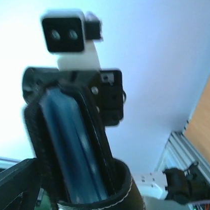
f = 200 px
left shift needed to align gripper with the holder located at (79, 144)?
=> Yes.
